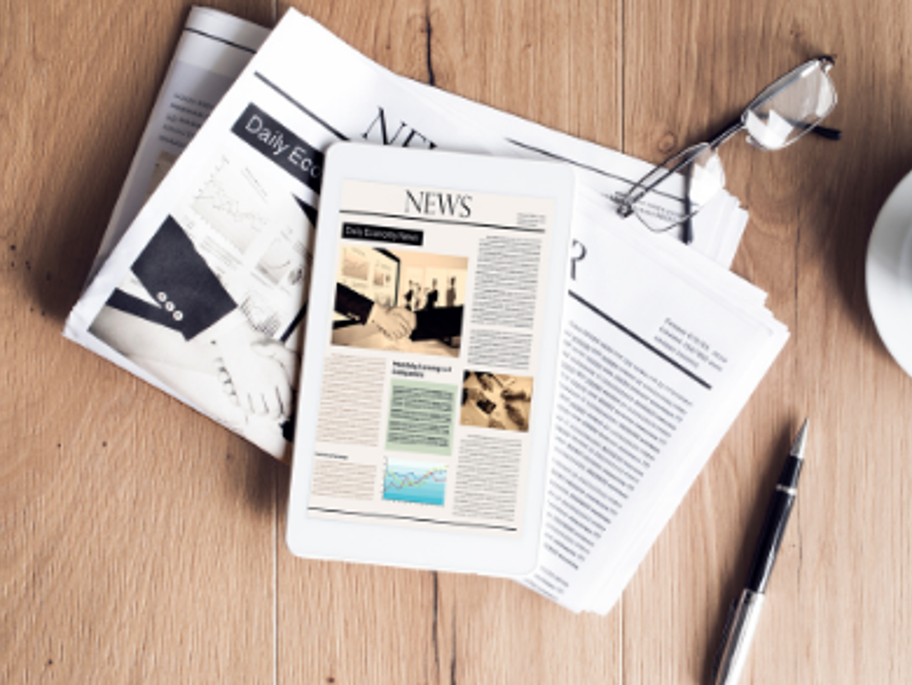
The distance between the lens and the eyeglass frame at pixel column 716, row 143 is 21.7 in.
